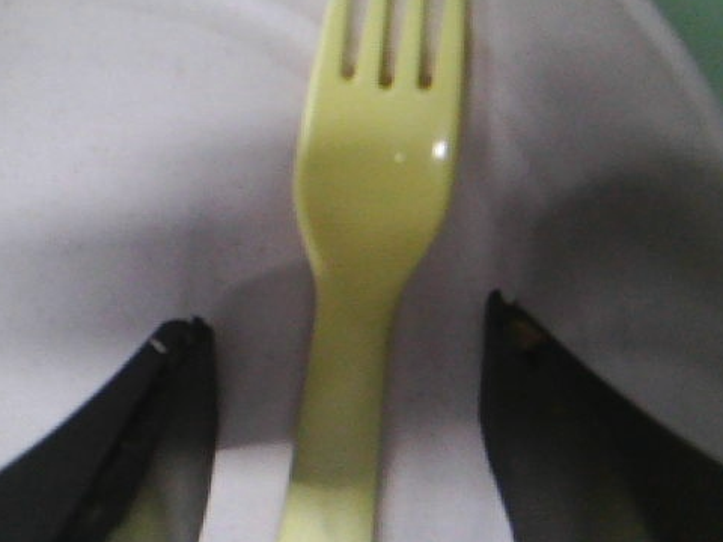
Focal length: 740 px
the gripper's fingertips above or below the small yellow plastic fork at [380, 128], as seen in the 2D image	below
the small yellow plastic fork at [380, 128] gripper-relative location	right 0 cm, up 4 cm and forward 1 cm
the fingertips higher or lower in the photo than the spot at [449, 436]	higher
